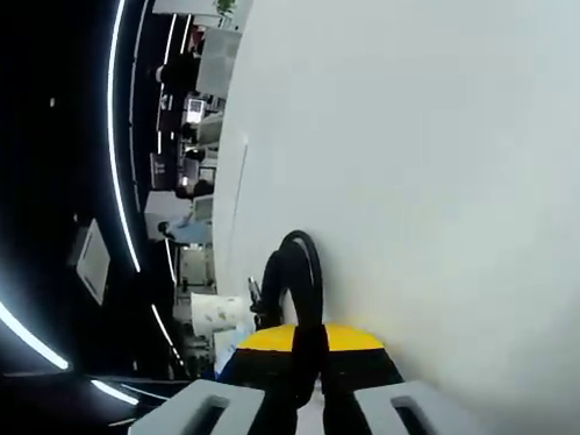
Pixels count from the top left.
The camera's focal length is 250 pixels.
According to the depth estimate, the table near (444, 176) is 6 cm from the camera.
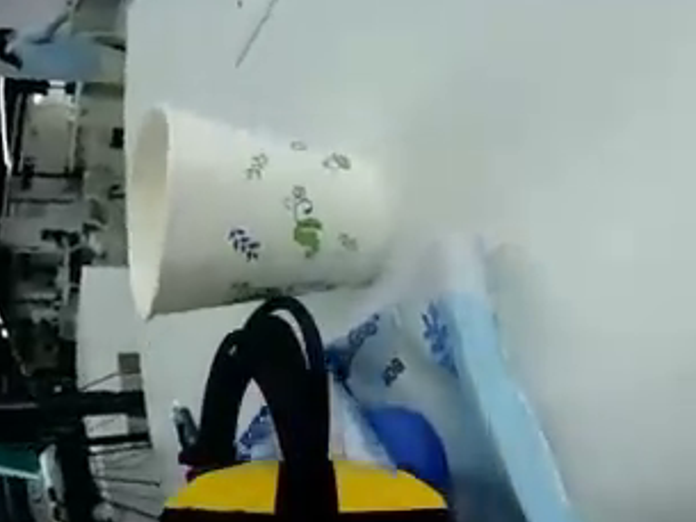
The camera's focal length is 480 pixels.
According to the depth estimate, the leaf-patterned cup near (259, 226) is 14 cm from the camera.
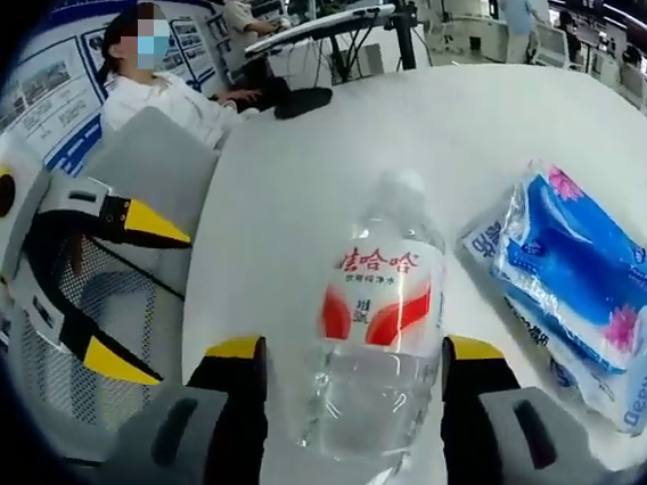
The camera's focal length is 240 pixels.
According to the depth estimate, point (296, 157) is 26 cm from the camera.
